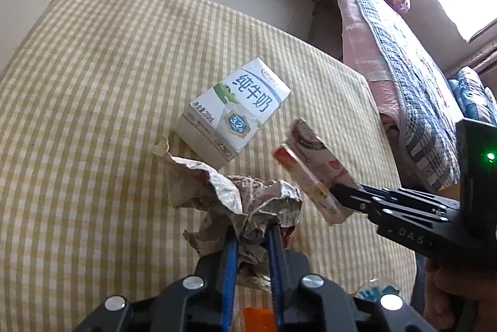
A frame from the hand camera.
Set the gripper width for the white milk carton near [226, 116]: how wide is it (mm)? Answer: Maybe 50 mm.
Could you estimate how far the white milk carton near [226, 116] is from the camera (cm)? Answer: The camera is 19.0 cm from the white milk carton near [226, 116].
